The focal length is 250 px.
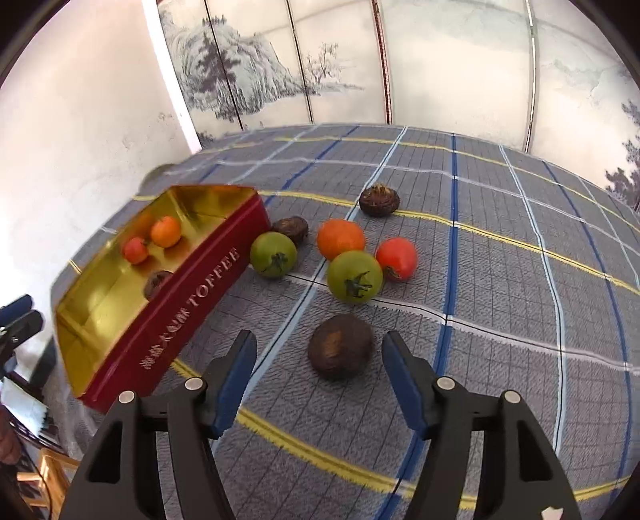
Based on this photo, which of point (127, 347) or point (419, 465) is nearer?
point (419, 465)

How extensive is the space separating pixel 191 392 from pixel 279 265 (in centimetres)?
12.6

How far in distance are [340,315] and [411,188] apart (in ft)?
0.646

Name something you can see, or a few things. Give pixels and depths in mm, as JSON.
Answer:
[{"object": "dark brown fruit", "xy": [340, 346], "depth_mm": 127}, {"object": "tabletop", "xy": [500, 304], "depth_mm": 147}]

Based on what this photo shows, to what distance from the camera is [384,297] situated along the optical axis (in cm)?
17.0

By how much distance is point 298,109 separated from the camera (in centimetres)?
103.5

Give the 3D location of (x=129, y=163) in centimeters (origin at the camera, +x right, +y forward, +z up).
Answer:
(-127.4, 117.4, 73.6)

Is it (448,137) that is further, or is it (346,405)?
(448,137)

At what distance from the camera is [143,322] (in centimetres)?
13.2

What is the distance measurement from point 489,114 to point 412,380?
856mm

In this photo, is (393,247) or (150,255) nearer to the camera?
(393,247)

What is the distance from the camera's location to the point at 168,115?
1.268m

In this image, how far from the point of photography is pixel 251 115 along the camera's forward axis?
3.852ft

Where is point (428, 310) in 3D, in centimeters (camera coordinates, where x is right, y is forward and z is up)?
(7.6, 15.7, -2.7)

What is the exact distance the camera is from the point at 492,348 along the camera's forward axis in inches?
5.01

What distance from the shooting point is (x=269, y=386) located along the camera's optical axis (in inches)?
5.44

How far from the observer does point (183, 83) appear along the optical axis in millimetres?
1111

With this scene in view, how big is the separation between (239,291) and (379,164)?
25.6cm
